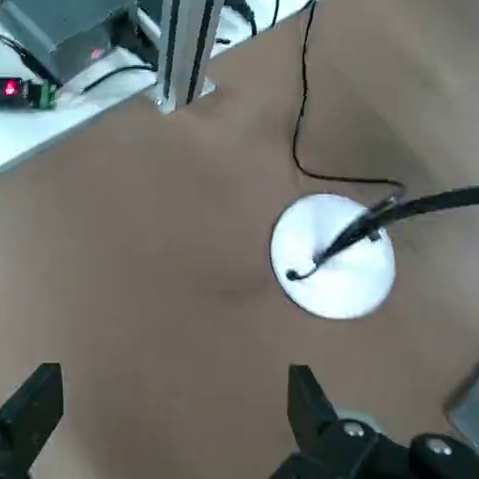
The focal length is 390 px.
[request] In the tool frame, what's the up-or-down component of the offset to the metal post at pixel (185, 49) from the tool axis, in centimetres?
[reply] Estimate: 20.6 centimeters up.
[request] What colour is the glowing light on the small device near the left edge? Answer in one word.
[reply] Red
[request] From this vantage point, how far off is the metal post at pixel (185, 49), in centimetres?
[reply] The metal post at pixel (185, 49) sits about 36.1 centimeters away.
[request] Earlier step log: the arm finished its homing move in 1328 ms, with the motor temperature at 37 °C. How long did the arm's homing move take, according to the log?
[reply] The homing move took 1328 ms.
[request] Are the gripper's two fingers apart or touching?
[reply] Apart, with a wide gap
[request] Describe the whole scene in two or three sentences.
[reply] The view looks down on a plain brown surface, with the black fingers of a gripper reaching in from the bottom edge. A white disc sits to the right, with a black arm and a cable running over it. In the top left, a silver metal post stands beside a white surface holding a grey box, some cables and a small device with a red light.
